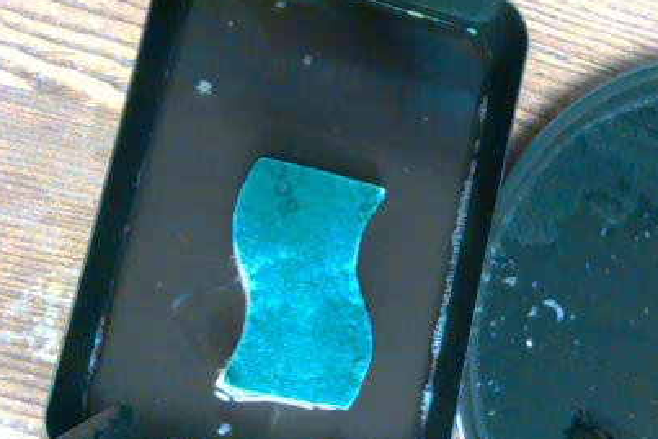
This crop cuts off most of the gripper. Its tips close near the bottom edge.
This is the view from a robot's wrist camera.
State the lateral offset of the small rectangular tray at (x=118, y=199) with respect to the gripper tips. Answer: Left 11.5 centimeters.
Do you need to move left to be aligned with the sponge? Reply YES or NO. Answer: YES.
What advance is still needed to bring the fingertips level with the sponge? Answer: 16.2 centimeters.
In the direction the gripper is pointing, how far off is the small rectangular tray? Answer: 17.1 centimeters.
